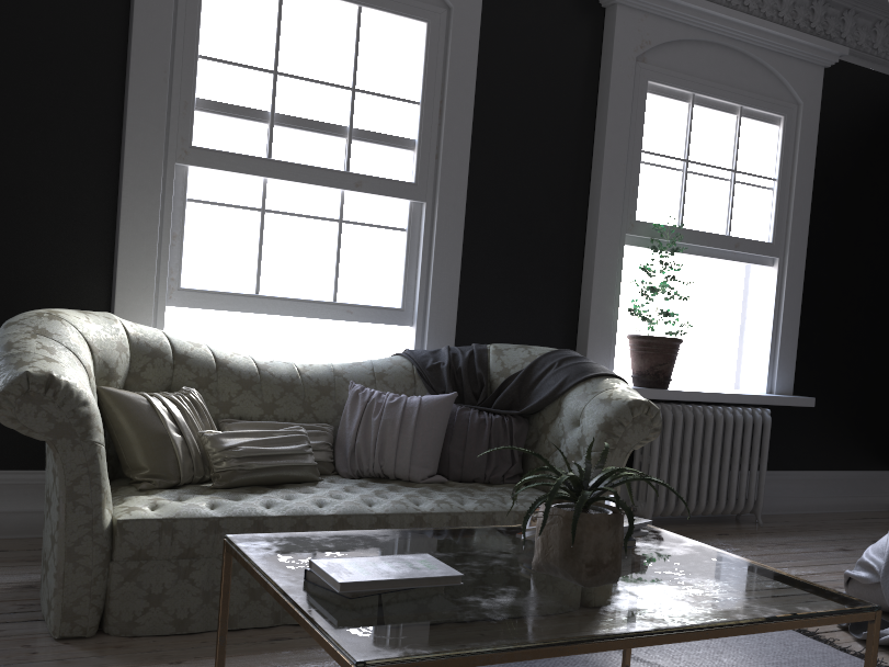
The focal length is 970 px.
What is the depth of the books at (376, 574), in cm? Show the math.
Endpoints: (314, 579), (460, 572)
True size ≈ 34.8 cm
Size in the image = sqrt((460 - 314)^2 + (579 - 572)^2) = 146 px
Distance from the camera = focal length * true size / size in the image = 970 * 34.8 / 146 = 231.2 cm
